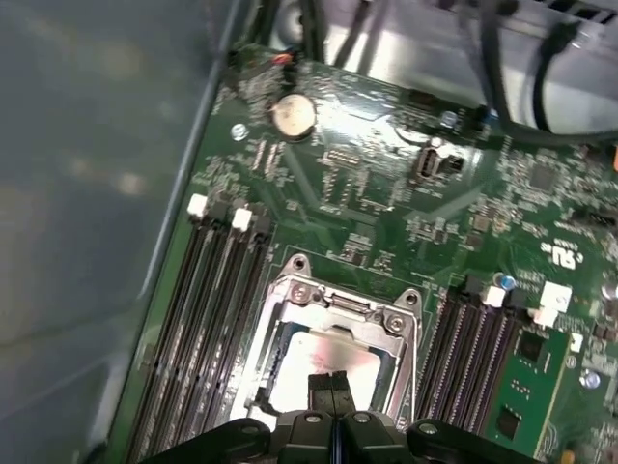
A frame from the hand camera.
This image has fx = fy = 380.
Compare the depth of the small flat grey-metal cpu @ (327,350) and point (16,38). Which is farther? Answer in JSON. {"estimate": "small flat grey-metal cpu @ (327,350)"}
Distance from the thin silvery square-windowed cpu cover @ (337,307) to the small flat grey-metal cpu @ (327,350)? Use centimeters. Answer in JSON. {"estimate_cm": 2.0}
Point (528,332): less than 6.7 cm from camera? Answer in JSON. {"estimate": false}
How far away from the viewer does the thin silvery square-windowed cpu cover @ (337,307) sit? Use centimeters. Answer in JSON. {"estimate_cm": 17.8}
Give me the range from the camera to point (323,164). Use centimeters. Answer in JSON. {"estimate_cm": 18.5}
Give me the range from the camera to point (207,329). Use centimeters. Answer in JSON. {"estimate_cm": 18.1}
